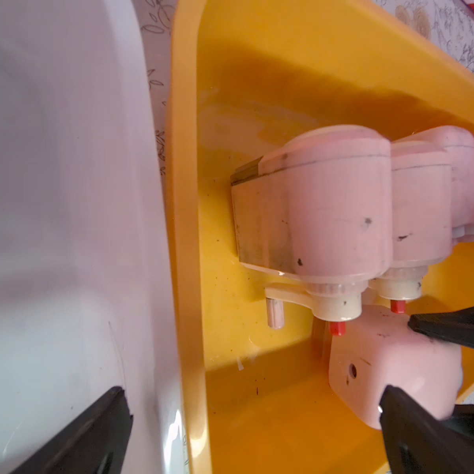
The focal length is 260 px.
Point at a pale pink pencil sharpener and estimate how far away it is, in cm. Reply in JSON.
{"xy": [382, 354], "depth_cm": 16.4}
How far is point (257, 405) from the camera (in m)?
0.188
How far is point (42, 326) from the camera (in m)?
0.123
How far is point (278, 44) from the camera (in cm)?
13.2
